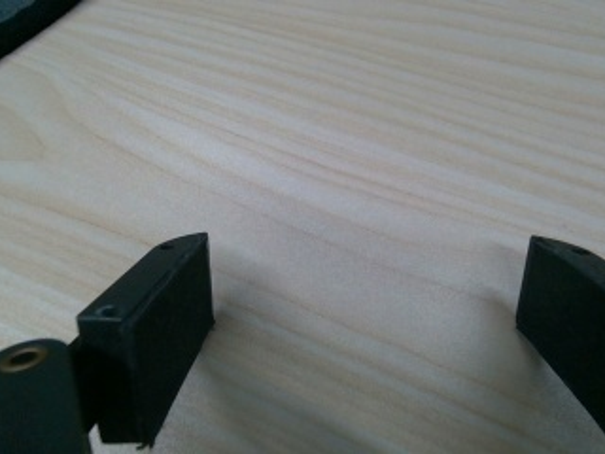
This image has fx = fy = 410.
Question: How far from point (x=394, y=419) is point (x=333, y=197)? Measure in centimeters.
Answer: 6.1

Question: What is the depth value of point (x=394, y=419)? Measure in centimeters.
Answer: 9.1

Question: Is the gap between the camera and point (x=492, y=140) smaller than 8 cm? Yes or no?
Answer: no

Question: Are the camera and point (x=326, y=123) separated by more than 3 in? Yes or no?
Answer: yes

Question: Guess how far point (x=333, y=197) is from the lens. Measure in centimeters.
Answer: 12.1

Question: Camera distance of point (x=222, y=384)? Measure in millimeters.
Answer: 97

